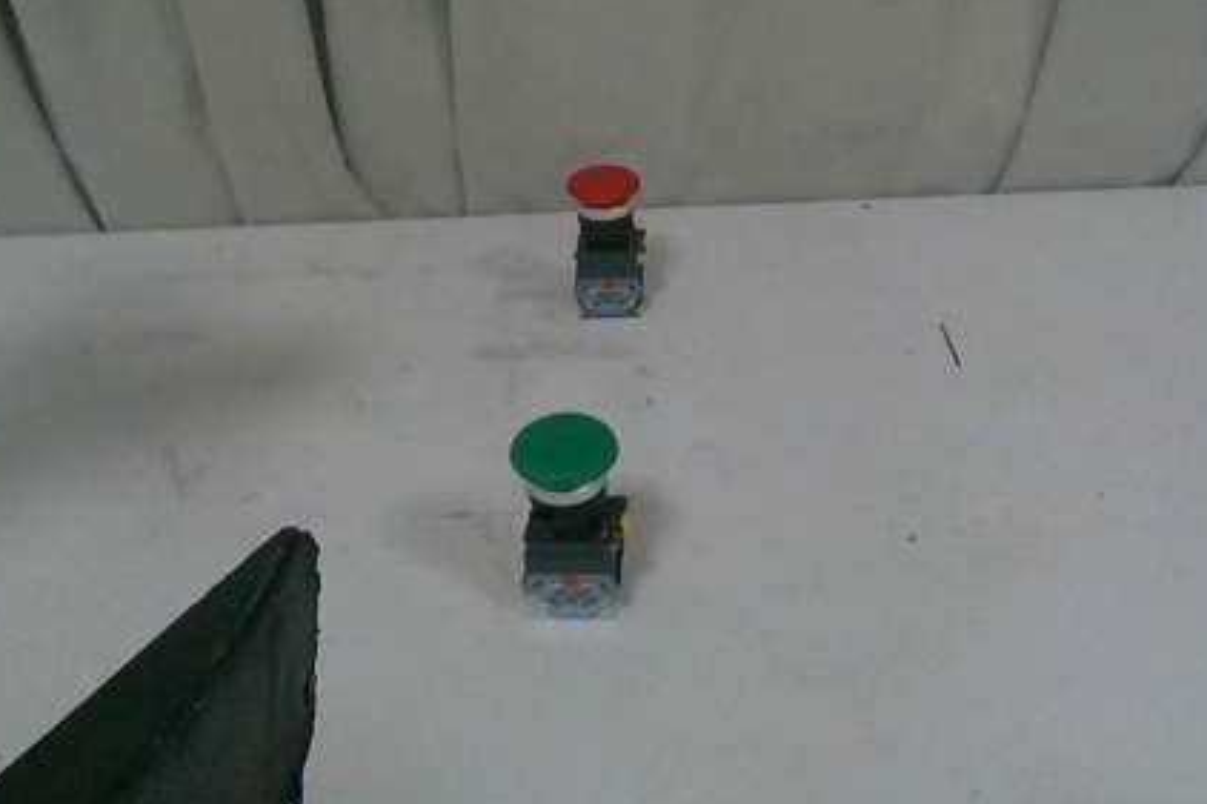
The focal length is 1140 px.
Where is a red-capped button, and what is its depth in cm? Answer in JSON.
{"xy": [604, 184], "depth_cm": 58.1}
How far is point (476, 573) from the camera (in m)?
0.457
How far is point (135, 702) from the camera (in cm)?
7.6
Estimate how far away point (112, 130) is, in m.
0.665
